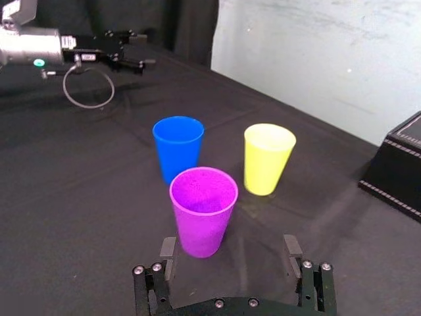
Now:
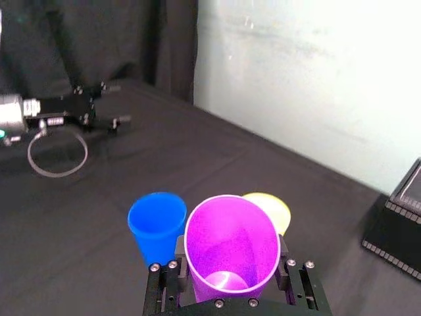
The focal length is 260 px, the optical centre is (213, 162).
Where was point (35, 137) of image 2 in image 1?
[71, 69]
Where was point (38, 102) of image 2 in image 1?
[74, 38]
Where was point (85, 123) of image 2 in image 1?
[115, 60]
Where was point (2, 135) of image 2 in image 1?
[42, 64]
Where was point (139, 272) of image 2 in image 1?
[159, 186]
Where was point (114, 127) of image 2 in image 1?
[140, 67]
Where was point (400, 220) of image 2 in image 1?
[395, 154]
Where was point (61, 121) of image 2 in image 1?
[93, 58]
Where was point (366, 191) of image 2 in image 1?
[369, 147]
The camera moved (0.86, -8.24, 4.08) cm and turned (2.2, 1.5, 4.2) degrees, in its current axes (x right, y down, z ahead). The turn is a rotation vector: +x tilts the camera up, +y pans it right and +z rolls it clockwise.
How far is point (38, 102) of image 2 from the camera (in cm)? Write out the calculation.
Match in image 1: (74, 38)
Lens distortion: small
Corrected for the turn = (74, 38) rotated by (-2.2, -1.5, -4.2) degrees = (59, 59)
Shift in y = 59 − 102 = -43 px
Pixels from centre = 59 − 162 = -103 px
Depth = (focal length × move down − pixels from centre × move ahead) / shift = (260 × (-8.24) − (-103) × 4.08) / (-43) = (-2142.4 − (-420.24)) / (-43) = -1722.16 / (-43) = 40.1 cm
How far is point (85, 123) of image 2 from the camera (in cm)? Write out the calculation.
Match in image 1: (115, 60)
Lens distortion: small
Corrected for the turn = (115, 60) rotated by (-2.2, -1.5, -4.2) degrees = (102, 78)
Shift in y = 78 − 123 = -45 px
Pixels from centre = 78 − 162 = -84 px
Depth = (focal length × move down − pixels from centre × move ahead) / shift = (260 × (-8.24) − (-84) × 4.08) / (-45) = (-2142.4 − (-342.72)) / (-45) = -1799.68 / (-45) = 40.0 cm
